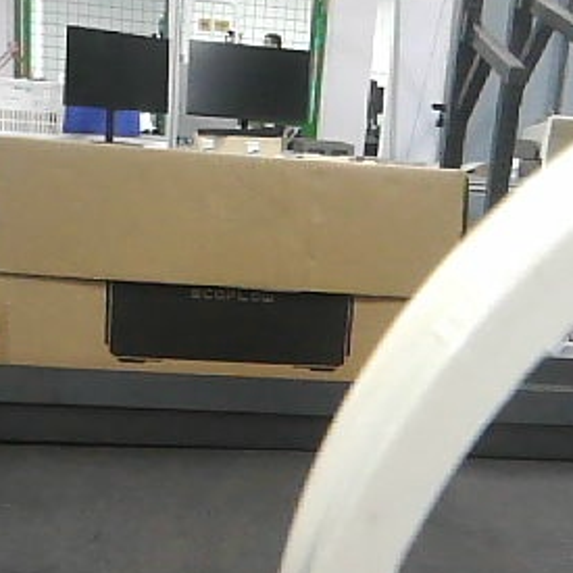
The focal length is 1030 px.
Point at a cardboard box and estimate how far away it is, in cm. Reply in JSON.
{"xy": [132, 257], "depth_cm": 97.6}
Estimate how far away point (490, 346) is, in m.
0.083
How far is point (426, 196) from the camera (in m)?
0.997
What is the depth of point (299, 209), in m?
0.985
